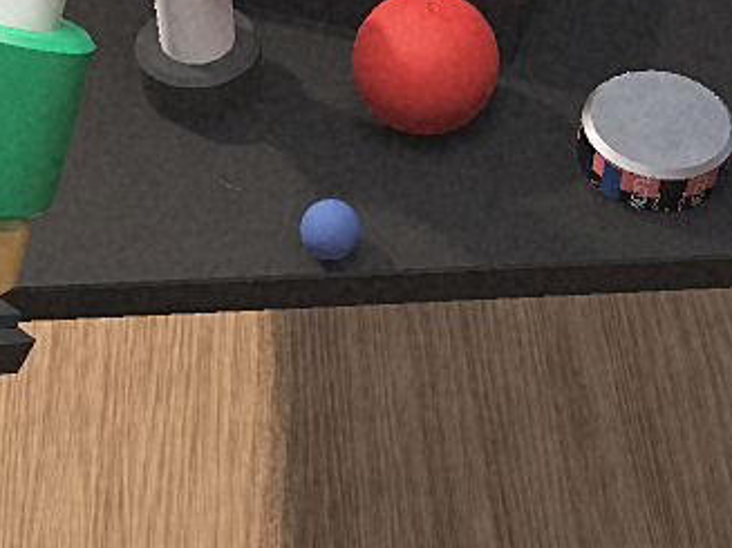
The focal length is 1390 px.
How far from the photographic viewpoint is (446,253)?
75.4 centimetres

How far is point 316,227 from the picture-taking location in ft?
2.39

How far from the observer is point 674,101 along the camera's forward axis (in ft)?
2.56

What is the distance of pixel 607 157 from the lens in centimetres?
75.7

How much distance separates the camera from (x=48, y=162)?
0.47 m

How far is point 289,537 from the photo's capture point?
4.386 feet

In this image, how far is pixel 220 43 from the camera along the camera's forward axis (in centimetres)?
79.2
